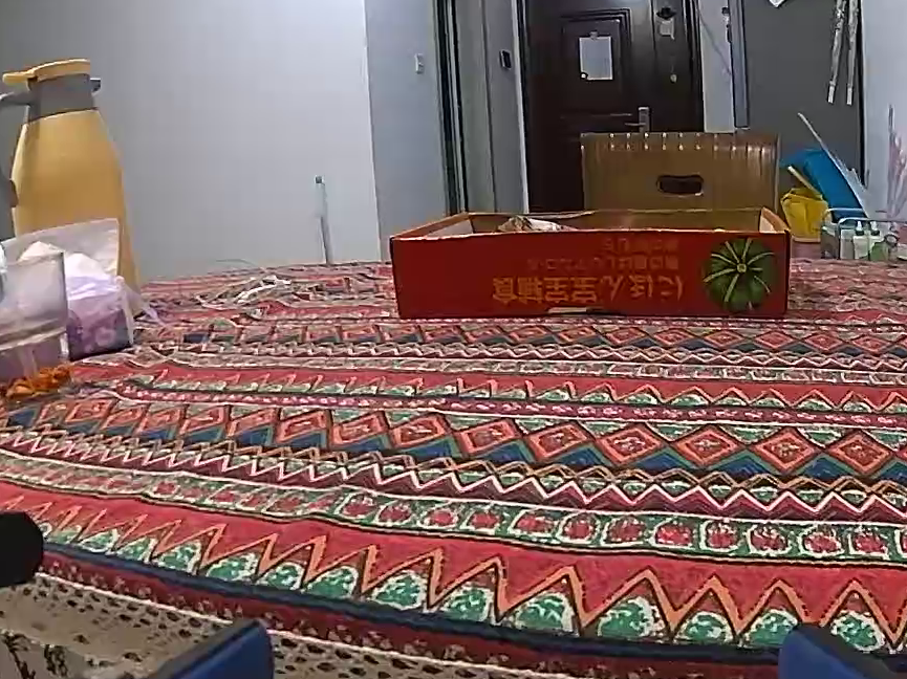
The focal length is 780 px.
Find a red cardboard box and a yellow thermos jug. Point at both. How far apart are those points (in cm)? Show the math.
Red cardboard box: pixel (674, 263), depth ≈ 57.9 cm
Yellow thermos jug: pixel (63, 178), depth ≈ 67.9 cm
Gap in the image plane ≈ 61.7 cm
Depth gap = 67.9 - 57.9 = 10.0 cm
Total distance = √(gap in the image plane² + depth gap²) = √(61.7² + 10.0²) = 62.5 cm
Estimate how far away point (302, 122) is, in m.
2.948
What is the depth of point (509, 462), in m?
0.346
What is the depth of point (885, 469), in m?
0.315
